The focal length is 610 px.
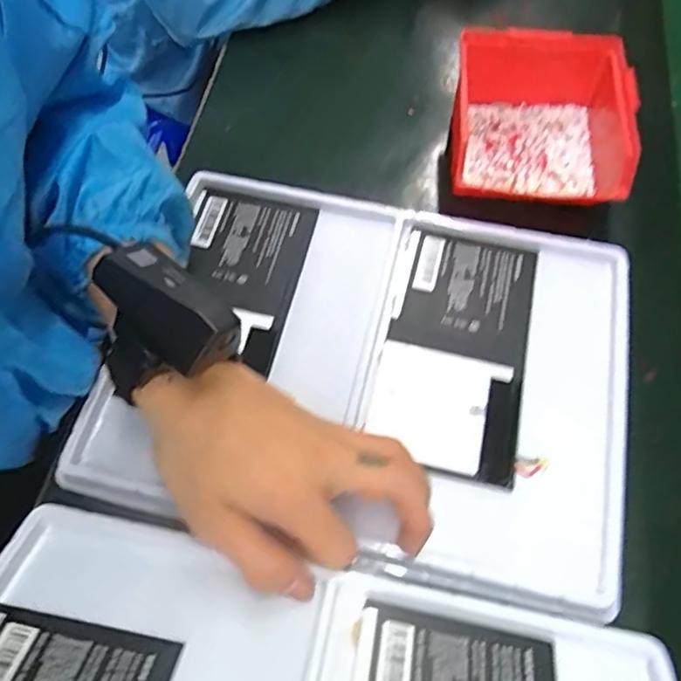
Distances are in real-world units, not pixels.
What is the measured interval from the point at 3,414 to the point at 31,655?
0.112 meters

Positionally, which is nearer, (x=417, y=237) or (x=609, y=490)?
(x=609, y=490)

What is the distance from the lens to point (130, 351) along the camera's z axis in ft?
0.954

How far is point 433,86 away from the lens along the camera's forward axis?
620 millimetres

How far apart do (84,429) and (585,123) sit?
43.4cm

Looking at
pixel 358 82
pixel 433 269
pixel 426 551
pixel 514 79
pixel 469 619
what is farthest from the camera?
pixel 358 82

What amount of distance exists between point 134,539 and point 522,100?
43.2 centimetres

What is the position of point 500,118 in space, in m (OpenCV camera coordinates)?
(0.131, -0.182, 0.498)

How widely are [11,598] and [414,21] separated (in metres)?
0.579

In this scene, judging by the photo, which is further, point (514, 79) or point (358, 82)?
point (358, 82)

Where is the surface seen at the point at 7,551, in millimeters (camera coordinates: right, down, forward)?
(-163, 103, 297)

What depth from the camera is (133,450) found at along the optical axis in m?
0.377

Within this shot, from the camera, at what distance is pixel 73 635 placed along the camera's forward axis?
0.904 ft

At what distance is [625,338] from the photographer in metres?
0.399

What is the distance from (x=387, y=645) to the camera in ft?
0.926

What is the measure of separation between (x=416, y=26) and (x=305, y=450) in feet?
1.565

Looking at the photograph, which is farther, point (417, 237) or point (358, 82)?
point (358, 82)

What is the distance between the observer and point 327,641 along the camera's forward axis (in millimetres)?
283

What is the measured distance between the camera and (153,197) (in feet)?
1.130

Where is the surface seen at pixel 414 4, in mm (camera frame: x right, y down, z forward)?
(71, -324, 588)

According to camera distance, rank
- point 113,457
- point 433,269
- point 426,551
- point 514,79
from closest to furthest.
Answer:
point 426,551
point 113,457
point 433,269
point 514,79

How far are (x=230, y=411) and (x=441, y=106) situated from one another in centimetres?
45.5

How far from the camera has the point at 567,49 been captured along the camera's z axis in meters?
0.452
